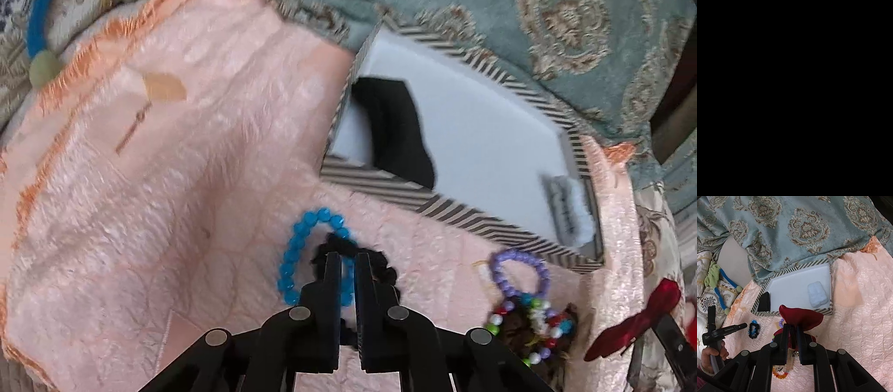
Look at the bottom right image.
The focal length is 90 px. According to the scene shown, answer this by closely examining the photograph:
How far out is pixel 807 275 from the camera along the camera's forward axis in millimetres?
383

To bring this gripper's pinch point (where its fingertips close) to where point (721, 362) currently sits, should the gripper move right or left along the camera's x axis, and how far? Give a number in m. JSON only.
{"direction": "left", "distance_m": 0.207}

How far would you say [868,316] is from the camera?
0.165m

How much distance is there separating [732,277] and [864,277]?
40.18 inches

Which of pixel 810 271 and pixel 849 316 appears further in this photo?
pixel 810 271

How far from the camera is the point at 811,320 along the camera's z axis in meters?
0.126

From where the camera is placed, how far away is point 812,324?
12.7cm

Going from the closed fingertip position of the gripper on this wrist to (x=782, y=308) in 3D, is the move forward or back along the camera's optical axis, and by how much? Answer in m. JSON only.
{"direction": "forward", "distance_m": 0.031}

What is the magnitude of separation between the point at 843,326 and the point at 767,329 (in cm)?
24.4

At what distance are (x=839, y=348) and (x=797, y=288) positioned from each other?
261 millimetres

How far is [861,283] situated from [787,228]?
41.5 centimetres

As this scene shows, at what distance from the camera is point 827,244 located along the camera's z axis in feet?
1.217

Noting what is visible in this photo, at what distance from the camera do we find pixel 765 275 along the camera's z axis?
22.95 inches

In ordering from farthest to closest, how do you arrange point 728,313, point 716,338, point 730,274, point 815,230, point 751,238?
point 730,274, point 728,313, point 751,238, point 815,230, point 716,338

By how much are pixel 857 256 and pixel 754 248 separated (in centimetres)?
54.5

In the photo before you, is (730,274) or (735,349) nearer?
(735,349)

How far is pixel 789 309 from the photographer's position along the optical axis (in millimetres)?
144

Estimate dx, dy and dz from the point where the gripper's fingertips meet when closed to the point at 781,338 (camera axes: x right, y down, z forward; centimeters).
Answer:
(-0.9, -0.5, -4.0)

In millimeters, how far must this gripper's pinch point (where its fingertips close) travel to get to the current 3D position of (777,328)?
179

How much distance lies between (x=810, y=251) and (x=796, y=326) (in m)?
0.394

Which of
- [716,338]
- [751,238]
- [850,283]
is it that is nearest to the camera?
[716,338]

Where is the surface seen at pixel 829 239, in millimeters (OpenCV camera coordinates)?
(161, -255, 352)

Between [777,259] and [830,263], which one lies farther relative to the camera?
[777,259]

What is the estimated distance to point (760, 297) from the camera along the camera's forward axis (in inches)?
16.21

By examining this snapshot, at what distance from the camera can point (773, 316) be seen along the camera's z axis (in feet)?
1.077

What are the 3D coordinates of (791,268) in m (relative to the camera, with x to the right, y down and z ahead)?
(-0.016, -0.121, 0.423)

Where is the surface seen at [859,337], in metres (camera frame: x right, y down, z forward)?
(0.141, 0.087, 0.147)
